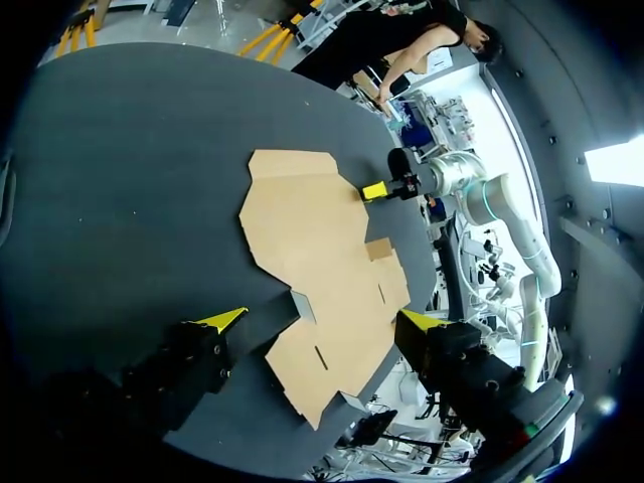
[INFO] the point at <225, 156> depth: 22.0 cm
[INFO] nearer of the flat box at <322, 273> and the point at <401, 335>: The point at <401, 335>
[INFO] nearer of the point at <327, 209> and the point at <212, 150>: The point at <212, 150>
